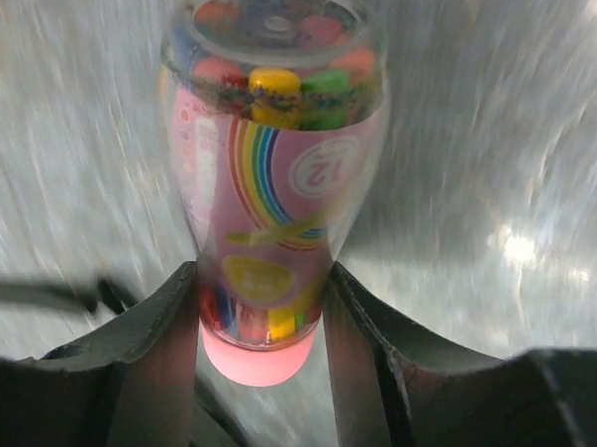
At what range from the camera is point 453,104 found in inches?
4.70

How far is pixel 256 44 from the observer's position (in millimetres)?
72

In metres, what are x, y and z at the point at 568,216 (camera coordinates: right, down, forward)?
(0.074, -0.002, 0.123)

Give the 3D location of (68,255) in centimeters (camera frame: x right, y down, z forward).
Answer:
(-13.1, 1.8, 23.4)

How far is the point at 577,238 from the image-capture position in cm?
12.5

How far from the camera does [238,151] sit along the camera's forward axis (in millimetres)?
73

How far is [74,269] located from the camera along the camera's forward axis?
0.239m

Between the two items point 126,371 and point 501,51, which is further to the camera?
point 501,51

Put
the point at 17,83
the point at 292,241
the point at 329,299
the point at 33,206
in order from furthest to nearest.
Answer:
the point at 33,206
the point at 17,83
the point at 329,299
the point at 292,241

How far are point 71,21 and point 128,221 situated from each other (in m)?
0.087

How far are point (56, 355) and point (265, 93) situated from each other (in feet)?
0.185

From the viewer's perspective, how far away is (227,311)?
0.376ft

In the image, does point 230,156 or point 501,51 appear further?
point 501,51

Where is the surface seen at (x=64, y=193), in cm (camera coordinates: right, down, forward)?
(-11.7, -1.5, 20.6)

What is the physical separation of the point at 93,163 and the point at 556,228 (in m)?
0.179

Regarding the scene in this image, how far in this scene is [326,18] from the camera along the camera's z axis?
0.083 m

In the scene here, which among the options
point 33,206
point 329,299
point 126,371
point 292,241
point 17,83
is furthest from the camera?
point 33,206

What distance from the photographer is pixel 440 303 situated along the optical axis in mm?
154

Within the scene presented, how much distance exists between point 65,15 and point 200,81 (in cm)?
12.2

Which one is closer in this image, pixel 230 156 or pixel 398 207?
pixel 230 156

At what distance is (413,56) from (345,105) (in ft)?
0.186

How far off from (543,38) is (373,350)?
84 millimetres

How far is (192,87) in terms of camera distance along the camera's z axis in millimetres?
70
